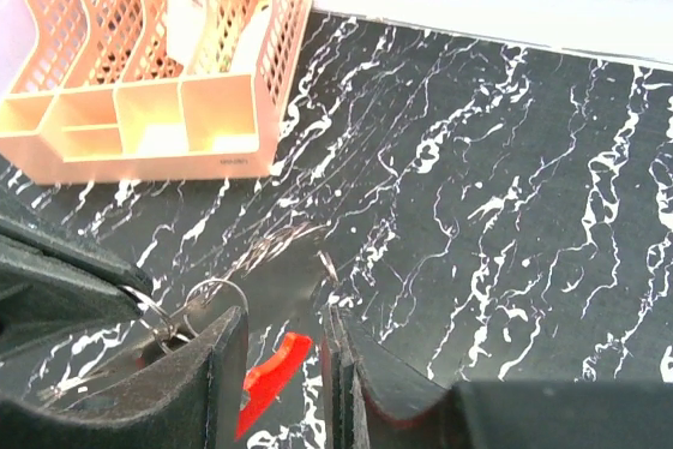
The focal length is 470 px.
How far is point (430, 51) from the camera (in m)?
0.550
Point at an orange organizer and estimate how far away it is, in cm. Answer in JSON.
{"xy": [104, 107], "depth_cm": 53.0}
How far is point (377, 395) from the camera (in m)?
0.074
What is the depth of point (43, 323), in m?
0.168
